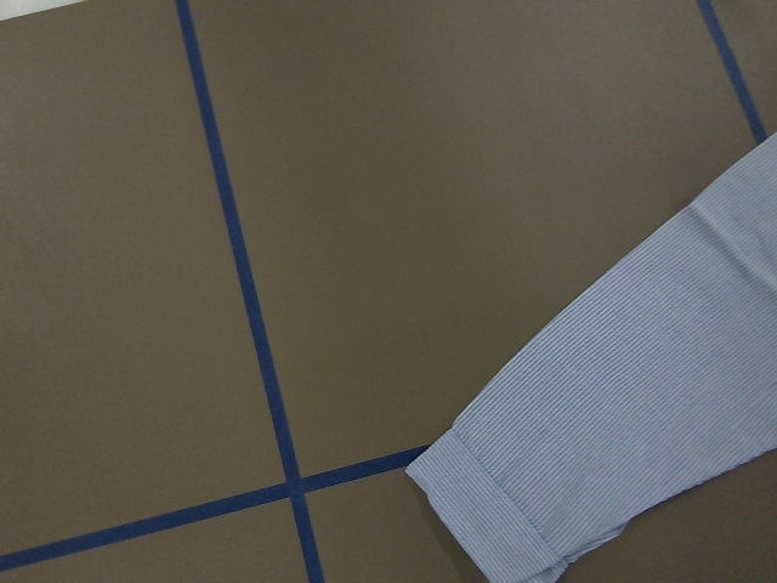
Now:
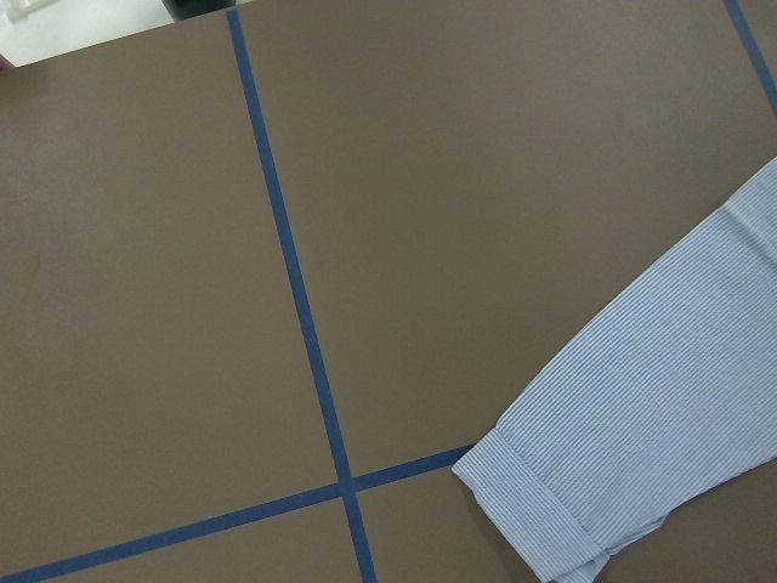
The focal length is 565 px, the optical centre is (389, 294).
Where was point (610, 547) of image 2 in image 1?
[568, 554]
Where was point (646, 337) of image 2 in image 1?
[610, 338]
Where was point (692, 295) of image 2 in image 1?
[658, 297]
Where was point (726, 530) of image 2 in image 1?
[685, 539]
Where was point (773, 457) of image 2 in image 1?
[735, 465]
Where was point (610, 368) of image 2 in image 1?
[572, 370]
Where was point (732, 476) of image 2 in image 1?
[693, 484]
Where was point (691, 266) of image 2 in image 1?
[657, 267]
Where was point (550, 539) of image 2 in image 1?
[505, 546]
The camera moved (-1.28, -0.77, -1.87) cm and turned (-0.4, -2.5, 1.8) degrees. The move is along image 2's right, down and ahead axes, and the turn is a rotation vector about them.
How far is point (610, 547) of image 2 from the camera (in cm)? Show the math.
Same point in image 1: (568, 554)
Lens distortion: small
Without the rotation = (568, 554) rotated by (0.4, 2.5, -1.8) degrees = (603, 547)
Parallax in x = 603 - 610 = -7 px, too small to triangulate
Estimated depth ≈ 38.5 cm
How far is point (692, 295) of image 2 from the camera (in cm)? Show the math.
Same point in image 1: (658, 297)
Lens distortion: small
Without the rotation = (658, 297) rotated by (0.4, 2.5, -1.8) degrees = (689, 284)
Parallax in y = 284 - 295 = -11 px
Pixels from centre = 284 - 294 = -10 px
Depth = (focal length · move down - pixels from centre · move ahead) / parallax = (565 · (-0.77) - (-10) · (-1.87)) / (-11) = (-435.05 - 18.7) / (-11) = -453.75 / (-11) = 41.2 cm
